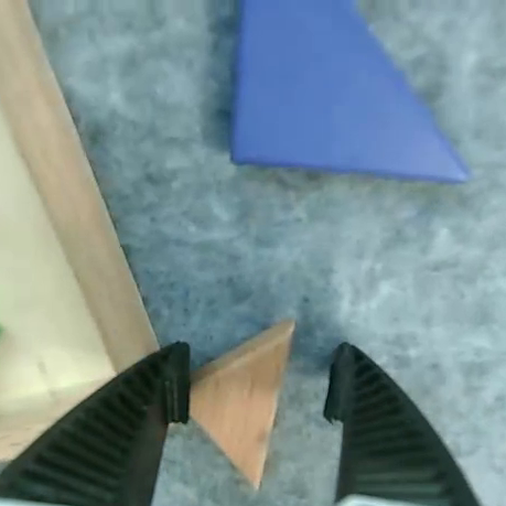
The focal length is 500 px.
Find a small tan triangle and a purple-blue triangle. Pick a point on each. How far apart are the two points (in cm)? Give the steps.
Small tan triangle: at (236, 388), depth ≈ 11.3 cm
Purple-blue triangle: at (324, 101), depth ≈ 9.3 cm
Difference in the image plane ≈ 6.0 cm
Depth difference = 11.3 - 9.3 = 2.0 cm
Distance = sqrt(difference in the image plane^2 + depth difference^2) = sqrt(6.0^2 + 2.0^2) = 6.3 cm
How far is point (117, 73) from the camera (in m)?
0.10
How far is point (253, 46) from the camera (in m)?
0.09
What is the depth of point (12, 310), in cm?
12.0
